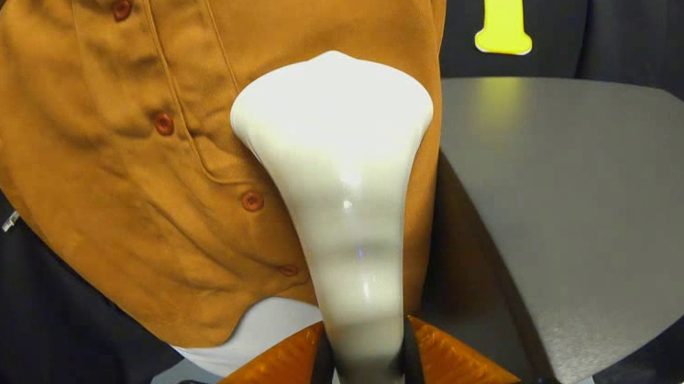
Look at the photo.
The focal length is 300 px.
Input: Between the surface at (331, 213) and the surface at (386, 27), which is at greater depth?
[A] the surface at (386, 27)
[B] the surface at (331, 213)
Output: A
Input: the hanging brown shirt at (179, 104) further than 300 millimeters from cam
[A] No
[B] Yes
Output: A
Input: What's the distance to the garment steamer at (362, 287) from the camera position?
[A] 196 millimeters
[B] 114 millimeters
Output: B
